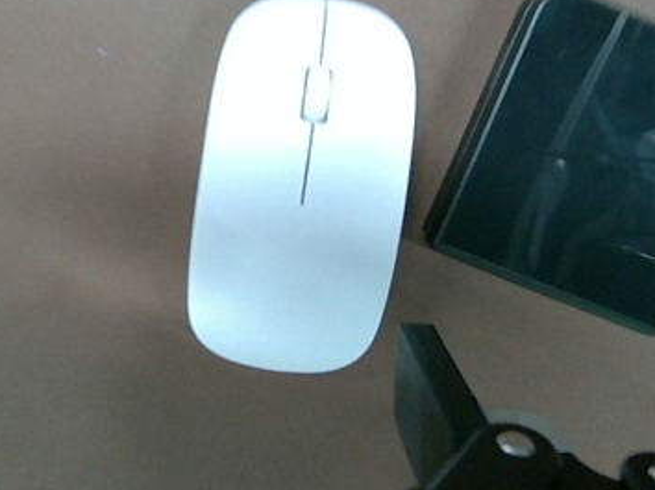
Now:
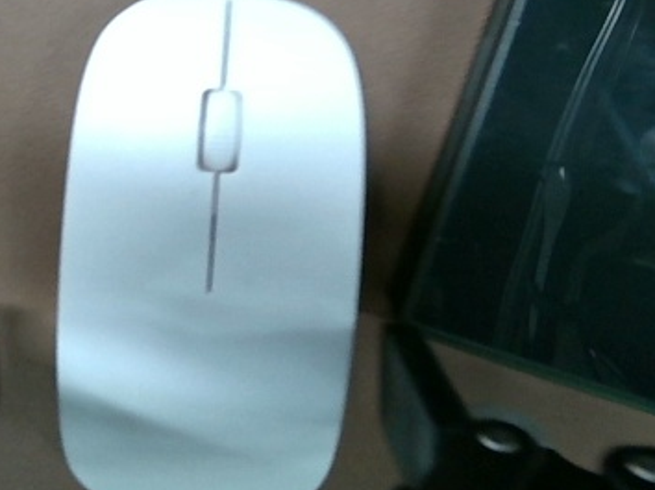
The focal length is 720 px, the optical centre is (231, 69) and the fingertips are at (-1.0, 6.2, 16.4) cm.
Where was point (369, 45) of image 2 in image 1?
[422, 42]
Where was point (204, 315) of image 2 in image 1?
[296, 221]
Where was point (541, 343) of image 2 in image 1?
[541, 274]
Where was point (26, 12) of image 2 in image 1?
[177, 3]
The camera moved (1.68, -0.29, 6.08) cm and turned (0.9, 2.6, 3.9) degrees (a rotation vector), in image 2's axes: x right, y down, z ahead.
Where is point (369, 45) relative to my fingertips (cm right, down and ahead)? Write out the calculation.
In image 1: (422, 42)
Lens distortion: small, but the shift is too small to rely on once the turn is undone
Depth by eye ≈ 15.8 cm
Right of the camera = (x − centre x) × depth ÷ focal length = (369 − 231) × 15.8 ÷ 720 = 3.0 cm
Down from the camera = (y − centre y) × depth ÷ focal length = (45 − 69) × 15.8 ÷ 720 = -0.5 cm
From the fingertips = (right, down, depth) − fingertips = (3.0, -0.5, 15.8) − (-1.0, 6.2, 16.4) = (4.0, -6.7, -0.6) cm
Is that point where the fingertips would close? no
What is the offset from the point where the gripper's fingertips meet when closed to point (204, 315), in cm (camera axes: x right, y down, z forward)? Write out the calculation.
In image 1: (296, 221)
Lens distortion: small
Corrected for the turn = (296, 221) rotated by (-0.9, -2.6, -3.9) degrees = (274, 229)
Shift in y = 229 − 315 = -86 px
Pixels from centre = 229 − 69 = 160 px
Depth = (focal length × move down − pixels from centre × move ahead) ÷ shift = (720 × (-0.29) − 160 × 6.08) ÷ (-86) = (-208.8 − 972.8) ÷ (-86) = -1181.6 ÷ (-86) = 13.7 cm
Right of the camera = (x − centre x) × depth ÷ focal length = (204 − 231) × 13.7 ÷ 720 = -0.5 cm
Down from the camera = (y − centre y) × depth ÷ focal length = (315 − 69) × 13.7 ÷ 720 = 4.7 cm
From the fingertips = (right, down, depth) − fingertips = (-0.5, 4.7, 13.7) − (-1.0, 6.2, 16.4) = (0.5, -1.5, -2.7) cm
Is that point where the fingertips would close? maybe
